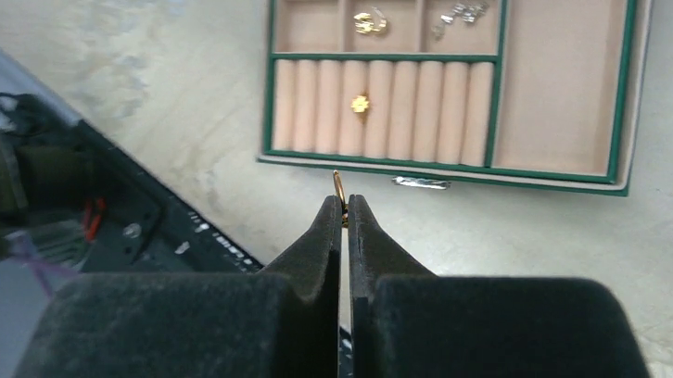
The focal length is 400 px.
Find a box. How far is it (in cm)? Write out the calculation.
Location: (490, 99)
Edge pixels: (268, 39), (643, 64)
Apparent size = √((643 - 268)² + (64 - 39)²) = 376 px
Actual size ≈ 22.1 cm
Depth = focal length × actual size / apparent size = 400 × 22.1 / 376 = 23.5 cm
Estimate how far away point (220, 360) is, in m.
0.030
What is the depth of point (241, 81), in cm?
34.3
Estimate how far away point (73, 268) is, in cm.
40.0
